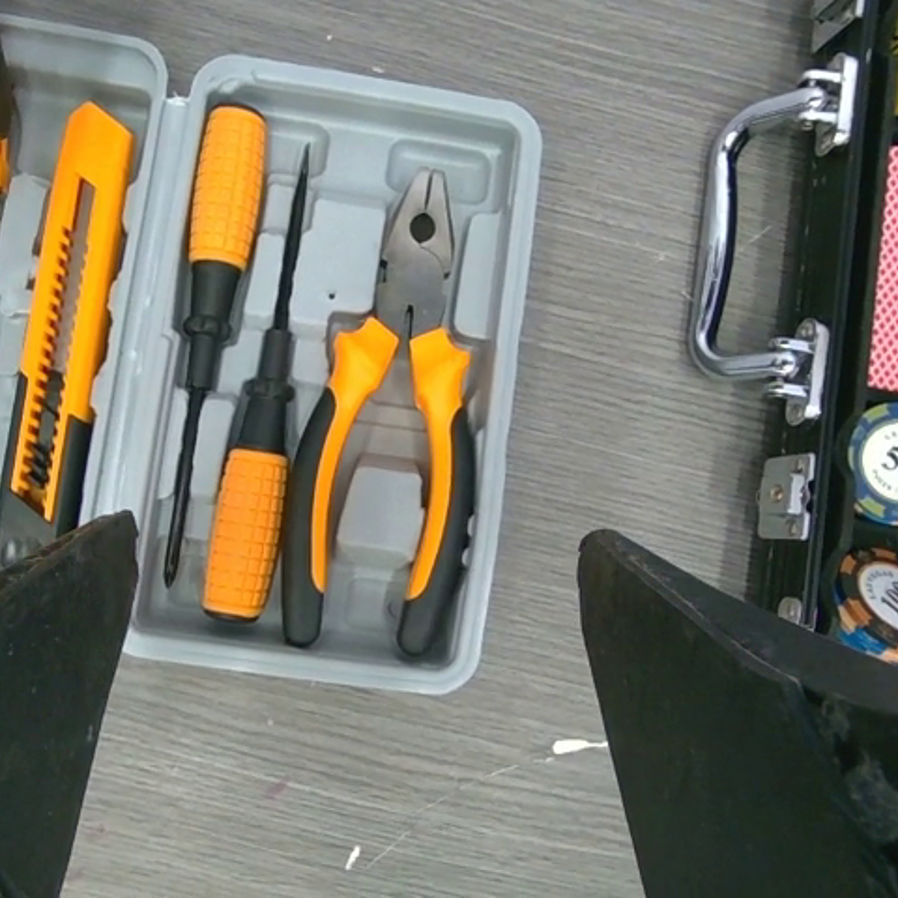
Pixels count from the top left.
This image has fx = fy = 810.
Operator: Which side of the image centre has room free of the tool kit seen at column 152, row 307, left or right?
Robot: Right.
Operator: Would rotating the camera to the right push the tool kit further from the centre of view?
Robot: Yes.
